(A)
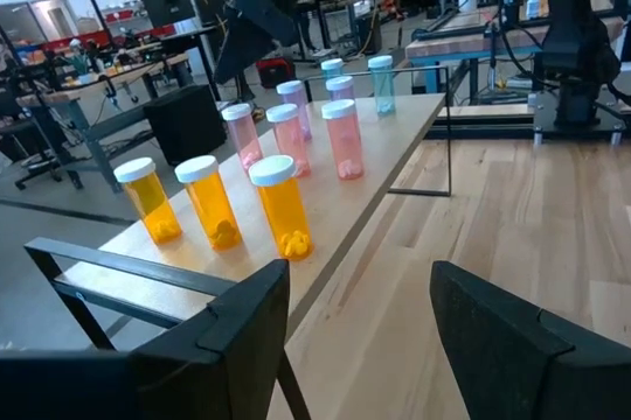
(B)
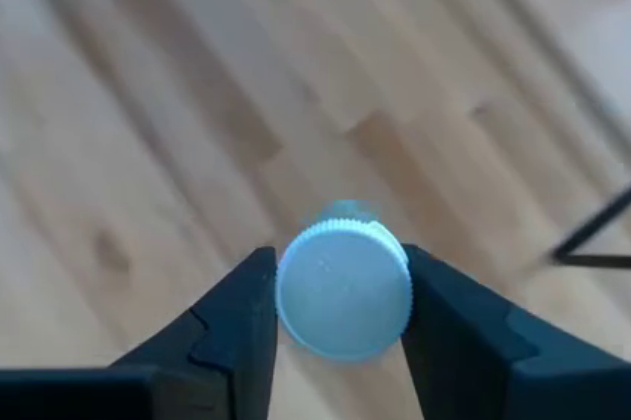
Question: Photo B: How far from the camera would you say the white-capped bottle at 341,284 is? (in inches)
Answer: Measured from the camera, the white-capped bottle at 341,284 is 3.7 in away.

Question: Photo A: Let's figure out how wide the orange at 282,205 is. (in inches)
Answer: To grasp the orange at 282,205, the gripper must open about 0.9 in.

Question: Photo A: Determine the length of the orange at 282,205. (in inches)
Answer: The longest measurement of the orange at 282,205 is around 2.6 in.

